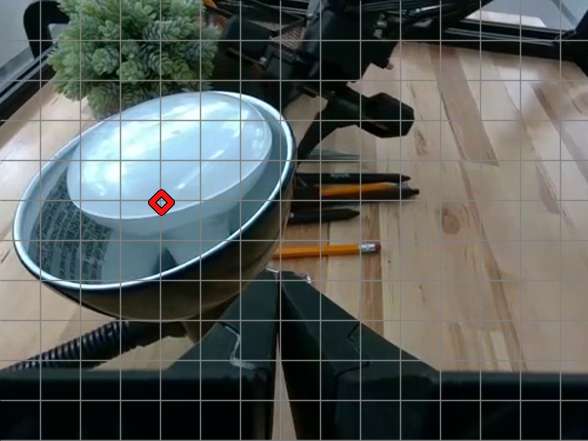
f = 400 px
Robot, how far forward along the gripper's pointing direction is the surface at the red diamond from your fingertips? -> about 4.9 centimetres
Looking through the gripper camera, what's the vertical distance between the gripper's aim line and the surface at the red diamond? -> up by 1.1 centimetres
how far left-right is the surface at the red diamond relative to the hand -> left by 4.3 centimetres
